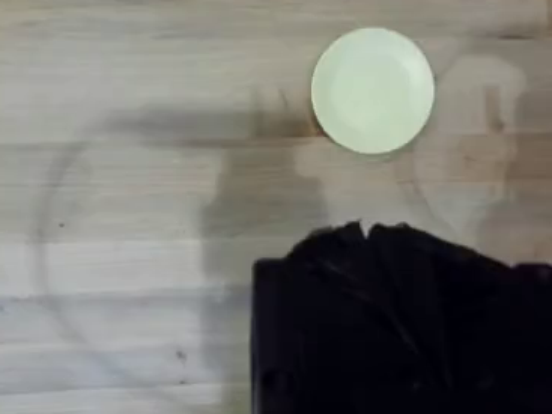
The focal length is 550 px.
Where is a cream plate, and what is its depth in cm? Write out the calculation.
Position in the image: (373, 83)
Opposite edges: (373, 29), (373, 152)
Apparent size = 152 - 29 = 123 px
True size ≈ 11.3 cm
Depth = focal length · true size / apparent size = 550 · 11.3 / 123 = 50.5 cm
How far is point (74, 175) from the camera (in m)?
0.494
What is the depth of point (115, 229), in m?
0.499
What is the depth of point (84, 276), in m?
0.499
